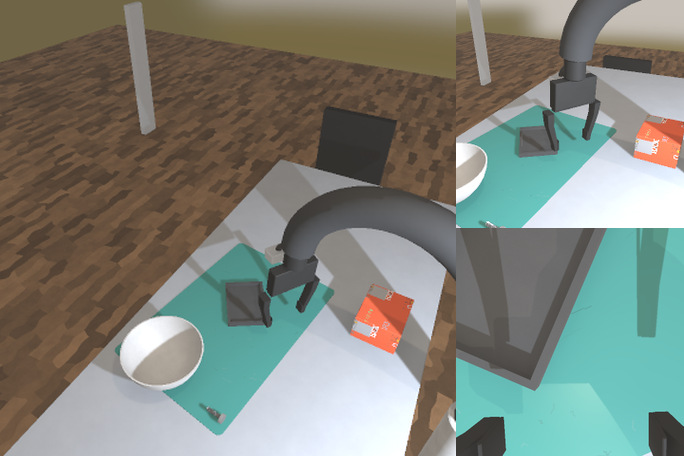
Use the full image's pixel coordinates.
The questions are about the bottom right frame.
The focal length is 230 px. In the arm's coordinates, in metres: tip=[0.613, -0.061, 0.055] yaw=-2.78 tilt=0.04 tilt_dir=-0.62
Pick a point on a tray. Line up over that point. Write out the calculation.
Tray: pixel (507, 273)
Where the gripper would land: (581, 409)
Error right in the picture ≈ -0.047 m
Error up in the picture ≈ 0.095 m
Picture right, in the arm's axes = (cos(yaw), sin(yaw)) = (cos(-2.78), sin(-2.78)) = (-0.935, -0.354)
Picture up, in the arm's axes = (-sin(yaw), cos(yaw)) = (0.354, -0.935)
Move = error right · picture right + error up · picture up = -0.047 · (-0.935, -0.354) + 0.095 · (0.354, -0.935) = (0.078, -0.072) m
Goal = tip + move = (0.613, -0.061) + (0.078, -0.072) = (0.691, -0.133) m
Distance to move = √(0.078² + (-0.072)²) = 0.106 m
Lined up before moving (within 0.02 m)? 0.106 ≥ 0.02, so no
